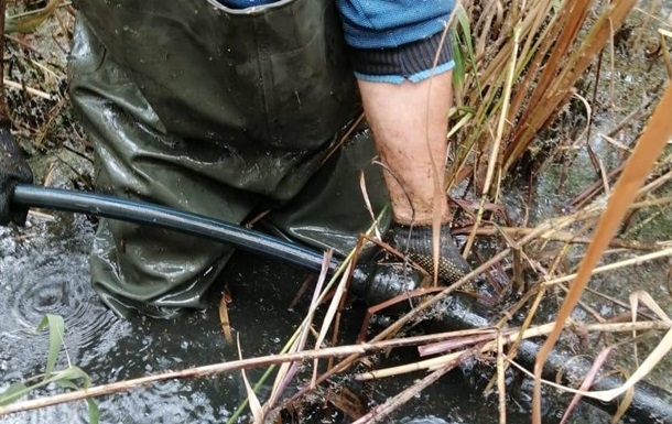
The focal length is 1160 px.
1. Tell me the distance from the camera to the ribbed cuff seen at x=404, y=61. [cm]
127 cm
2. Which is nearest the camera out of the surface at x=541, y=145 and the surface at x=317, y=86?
the surface at x=317, y=86
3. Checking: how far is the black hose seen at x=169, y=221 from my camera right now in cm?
136 cm
